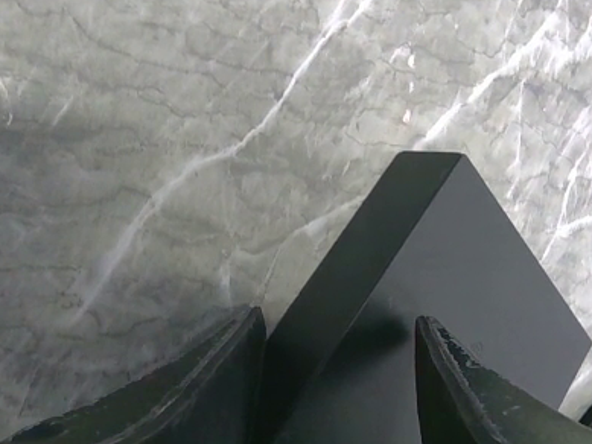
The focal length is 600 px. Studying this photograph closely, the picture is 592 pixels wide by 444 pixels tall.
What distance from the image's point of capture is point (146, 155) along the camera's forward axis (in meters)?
0.14

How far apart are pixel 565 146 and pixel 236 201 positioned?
13.8 centimetres

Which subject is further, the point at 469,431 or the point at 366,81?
the point at 366,81

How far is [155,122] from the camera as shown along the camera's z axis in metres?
0.14

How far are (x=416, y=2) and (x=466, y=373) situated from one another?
4.54 inches

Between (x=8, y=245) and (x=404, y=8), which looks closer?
(x=8, y=245)

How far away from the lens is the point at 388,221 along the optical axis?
0.16m

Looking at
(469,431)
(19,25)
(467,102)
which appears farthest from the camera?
(467,102)

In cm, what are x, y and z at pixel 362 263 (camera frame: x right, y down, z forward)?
(1.8, 1.1, 15.4)

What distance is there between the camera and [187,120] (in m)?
0.14

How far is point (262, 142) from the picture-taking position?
151mm

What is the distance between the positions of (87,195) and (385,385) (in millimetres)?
85

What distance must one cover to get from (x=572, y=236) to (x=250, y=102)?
15.0 centimetres

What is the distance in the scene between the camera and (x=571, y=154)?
0.728 ft

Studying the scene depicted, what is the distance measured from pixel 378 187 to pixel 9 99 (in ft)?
0.30

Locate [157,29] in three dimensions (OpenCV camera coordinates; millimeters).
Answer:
(-29, -41, 134)

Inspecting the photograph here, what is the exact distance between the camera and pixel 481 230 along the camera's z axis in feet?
0.55

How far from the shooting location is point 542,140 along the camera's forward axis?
8.30 inches

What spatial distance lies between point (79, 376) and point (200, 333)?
2.8cm

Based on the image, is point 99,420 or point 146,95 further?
point 146,95

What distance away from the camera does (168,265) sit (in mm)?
141

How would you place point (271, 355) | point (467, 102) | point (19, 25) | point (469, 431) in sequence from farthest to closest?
point (467, 102) → point (271, 355) → point (19, 25) → point (469, 431)

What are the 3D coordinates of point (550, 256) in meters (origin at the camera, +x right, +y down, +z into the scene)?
(0.098, 0.013, 0.221)
